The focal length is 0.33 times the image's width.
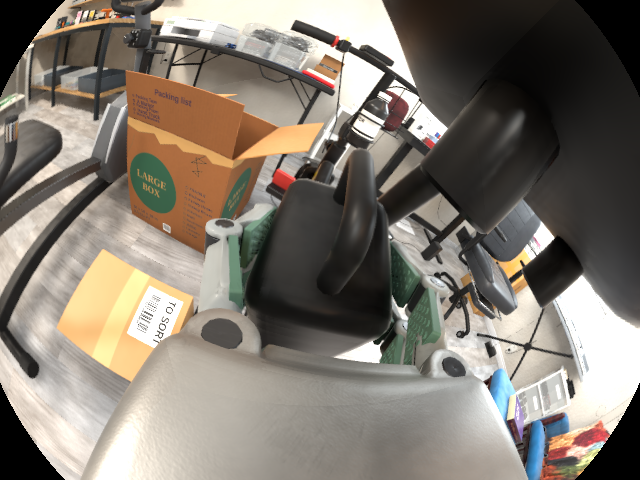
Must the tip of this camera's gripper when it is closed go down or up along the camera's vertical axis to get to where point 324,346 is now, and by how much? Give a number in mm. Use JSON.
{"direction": "down", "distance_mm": 45}

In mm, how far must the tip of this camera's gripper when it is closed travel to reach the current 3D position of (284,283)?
45

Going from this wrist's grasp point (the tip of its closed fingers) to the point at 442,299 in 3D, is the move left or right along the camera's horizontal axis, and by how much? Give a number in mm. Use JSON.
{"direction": "right", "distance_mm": 55}

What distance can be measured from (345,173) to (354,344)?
9.2 centimetres

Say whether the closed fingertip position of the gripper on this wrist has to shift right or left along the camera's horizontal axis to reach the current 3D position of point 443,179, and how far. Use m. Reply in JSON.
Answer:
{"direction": "right", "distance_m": 0.028}

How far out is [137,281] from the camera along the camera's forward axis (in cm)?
36.3

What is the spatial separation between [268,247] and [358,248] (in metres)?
0.049

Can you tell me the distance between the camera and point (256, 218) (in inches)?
3.87

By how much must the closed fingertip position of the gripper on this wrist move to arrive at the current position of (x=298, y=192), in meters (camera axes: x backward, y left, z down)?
(0.002, 0.015, -0.046)

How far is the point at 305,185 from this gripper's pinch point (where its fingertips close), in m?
0.053

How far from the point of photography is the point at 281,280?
87mm

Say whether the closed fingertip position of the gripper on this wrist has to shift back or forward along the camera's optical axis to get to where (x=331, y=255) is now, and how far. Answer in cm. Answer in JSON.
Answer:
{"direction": "back", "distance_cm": 5.5}

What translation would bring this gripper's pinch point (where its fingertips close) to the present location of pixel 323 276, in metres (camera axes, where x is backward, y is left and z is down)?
(0.047, 0.000, -0.003)

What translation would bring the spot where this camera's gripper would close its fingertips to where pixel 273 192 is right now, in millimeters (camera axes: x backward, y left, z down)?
(-88, 51, -67)

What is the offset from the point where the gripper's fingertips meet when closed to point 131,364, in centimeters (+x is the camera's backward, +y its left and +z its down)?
(-12.1, 38.1, 23.4)

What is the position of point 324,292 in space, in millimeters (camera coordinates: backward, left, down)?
(-87, -2, 22)

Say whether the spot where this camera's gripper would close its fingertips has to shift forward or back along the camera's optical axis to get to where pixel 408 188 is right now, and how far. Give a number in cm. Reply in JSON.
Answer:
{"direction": "forward", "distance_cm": 2.6}

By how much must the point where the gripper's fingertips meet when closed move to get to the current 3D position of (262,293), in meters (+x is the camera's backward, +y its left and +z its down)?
(0.045, 0.026, 0.005)

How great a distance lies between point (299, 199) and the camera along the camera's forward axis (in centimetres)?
12.1

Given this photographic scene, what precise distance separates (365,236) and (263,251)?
53 millimetres
